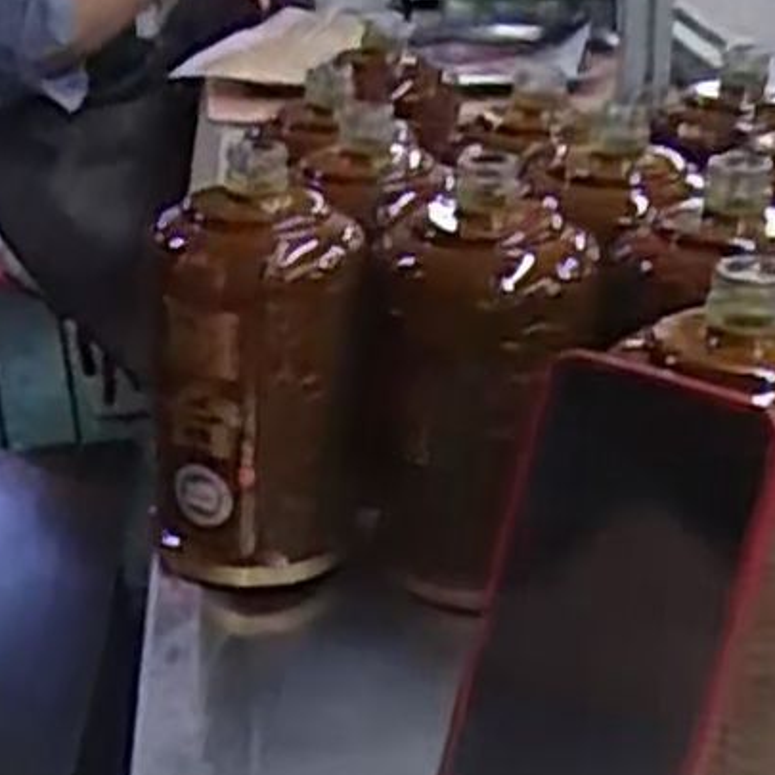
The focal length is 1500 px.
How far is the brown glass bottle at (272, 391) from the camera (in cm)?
62.3
